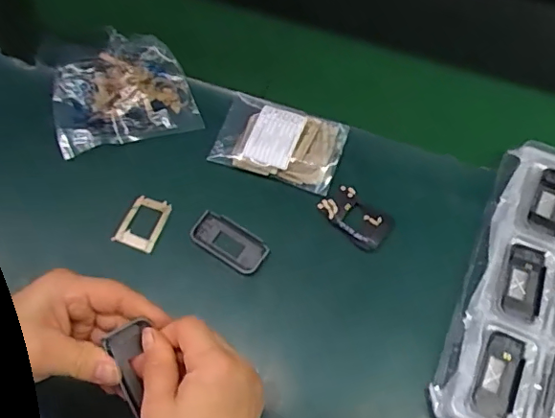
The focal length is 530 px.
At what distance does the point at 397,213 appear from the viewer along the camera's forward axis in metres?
0.558

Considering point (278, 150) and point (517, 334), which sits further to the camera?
point (278, 150)

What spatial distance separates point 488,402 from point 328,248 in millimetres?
207

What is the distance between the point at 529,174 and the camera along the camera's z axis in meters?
0.548

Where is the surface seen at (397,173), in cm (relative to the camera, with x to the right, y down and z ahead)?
(12.9, -3.9, 57.5)

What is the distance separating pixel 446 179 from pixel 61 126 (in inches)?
17.26

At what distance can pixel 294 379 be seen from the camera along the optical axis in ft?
1.824

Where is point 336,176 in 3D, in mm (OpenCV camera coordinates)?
(62, -34, 560)

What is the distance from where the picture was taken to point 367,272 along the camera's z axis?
554mm

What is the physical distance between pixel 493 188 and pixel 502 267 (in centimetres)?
9.0

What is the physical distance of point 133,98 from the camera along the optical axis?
0.601m

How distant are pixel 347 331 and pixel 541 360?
18.0cm

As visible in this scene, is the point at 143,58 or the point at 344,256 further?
the point at 143,58

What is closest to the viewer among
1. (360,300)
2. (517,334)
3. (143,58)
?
(517,334)

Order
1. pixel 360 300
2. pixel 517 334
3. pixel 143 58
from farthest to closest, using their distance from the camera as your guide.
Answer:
1. pixel 143 58
2. pixel 360 300
3. pixel 517 334

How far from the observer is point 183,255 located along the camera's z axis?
0.631 m

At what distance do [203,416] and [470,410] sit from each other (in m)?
0.250

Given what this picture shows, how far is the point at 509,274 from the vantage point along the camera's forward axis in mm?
511

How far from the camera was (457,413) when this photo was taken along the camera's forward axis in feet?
1.471

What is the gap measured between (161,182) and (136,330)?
252mm

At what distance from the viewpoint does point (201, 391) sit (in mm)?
333

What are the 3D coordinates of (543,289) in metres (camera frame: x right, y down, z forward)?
(0.251, 0.076, 0.505)
